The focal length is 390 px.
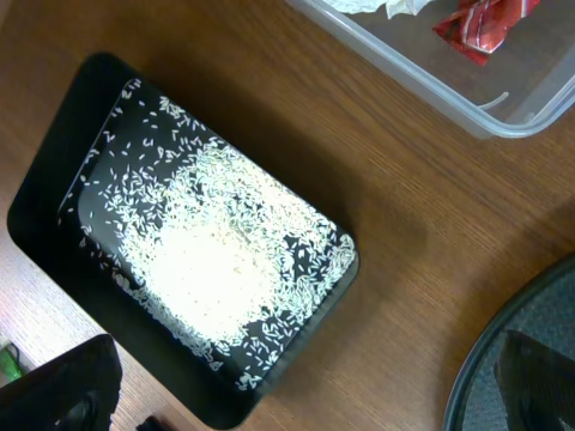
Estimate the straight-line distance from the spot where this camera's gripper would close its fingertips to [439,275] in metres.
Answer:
0.21

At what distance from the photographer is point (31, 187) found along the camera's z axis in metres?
0.35

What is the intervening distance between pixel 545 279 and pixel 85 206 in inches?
15.18

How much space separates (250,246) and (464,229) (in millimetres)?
164

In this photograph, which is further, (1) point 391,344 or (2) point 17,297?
(2) point 17,297

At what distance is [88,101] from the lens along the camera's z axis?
1.106 ft

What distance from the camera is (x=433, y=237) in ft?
0.91

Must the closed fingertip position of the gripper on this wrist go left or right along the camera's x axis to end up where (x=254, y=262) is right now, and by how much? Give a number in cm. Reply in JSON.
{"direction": "left", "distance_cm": 3.2}

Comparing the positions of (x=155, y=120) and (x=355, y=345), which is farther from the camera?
(x=155, y=120)

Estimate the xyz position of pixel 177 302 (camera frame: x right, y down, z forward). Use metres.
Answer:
(-0.095, 0.076, 0.346)

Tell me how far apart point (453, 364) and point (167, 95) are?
1.041 feet

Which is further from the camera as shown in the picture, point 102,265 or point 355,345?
point 102,265

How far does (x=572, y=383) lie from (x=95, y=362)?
0.10 m

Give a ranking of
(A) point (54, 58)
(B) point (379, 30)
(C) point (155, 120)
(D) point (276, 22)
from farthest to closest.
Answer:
(A) point (54, 58) → (C) point (155, 120) → (D) point (276, 22) → (B) point (379, 30)

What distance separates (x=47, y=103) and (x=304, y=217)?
280 mm

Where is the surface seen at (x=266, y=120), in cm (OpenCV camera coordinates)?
(-1.6, -7.6, 31.5)

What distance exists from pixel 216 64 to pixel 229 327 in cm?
22.1

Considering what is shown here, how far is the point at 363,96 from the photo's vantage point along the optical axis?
28.9 cm

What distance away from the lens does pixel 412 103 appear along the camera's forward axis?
0.912 feet

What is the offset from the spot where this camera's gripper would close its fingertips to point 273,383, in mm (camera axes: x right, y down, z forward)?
(-16, 102, 220)

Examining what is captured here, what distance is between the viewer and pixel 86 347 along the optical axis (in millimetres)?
86

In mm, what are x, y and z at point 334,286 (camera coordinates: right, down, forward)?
(37, 55, 299)

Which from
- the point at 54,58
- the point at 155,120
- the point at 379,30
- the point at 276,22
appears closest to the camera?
the point at 379,30

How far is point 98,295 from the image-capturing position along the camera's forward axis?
1.155ft

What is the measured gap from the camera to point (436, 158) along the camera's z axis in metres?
0.27

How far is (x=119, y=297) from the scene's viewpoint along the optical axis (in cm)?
36.0

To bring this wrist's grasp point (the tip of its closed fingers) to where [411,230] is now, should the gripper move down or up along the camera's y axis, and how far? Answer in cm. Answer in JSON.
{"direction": "up", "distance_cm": 2.3}
